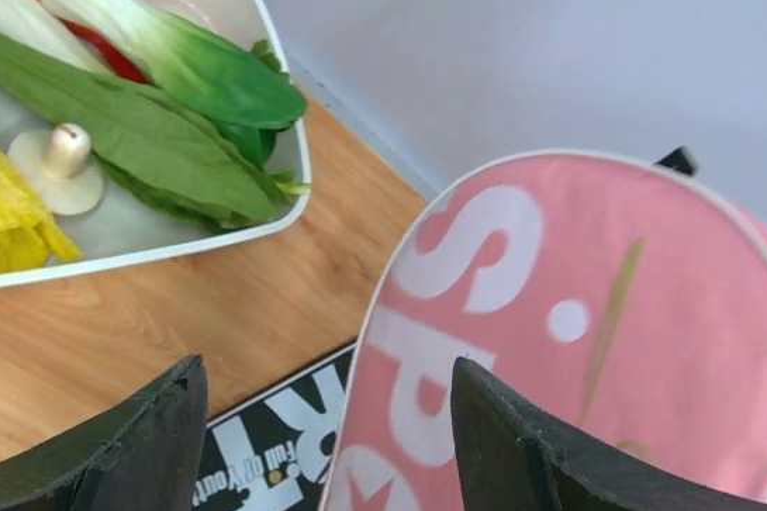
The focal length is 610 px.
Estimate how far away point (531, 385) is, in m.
0.271
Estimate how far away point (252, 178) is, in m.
0.535
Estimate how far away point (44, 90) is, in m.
0.459
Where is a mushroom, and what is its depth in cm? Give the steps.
Position in the image: (48, 152)
Opposite edges: (36, 130), (95, 206)
Apparent size = sqrt((95 - 36)^2 + (206 - 130)^2) = 96 px
Real size: about 7.4 cm
Depth = focal length * real size / apparent size = 610 * 7.4 / 96 = 47.0 cm
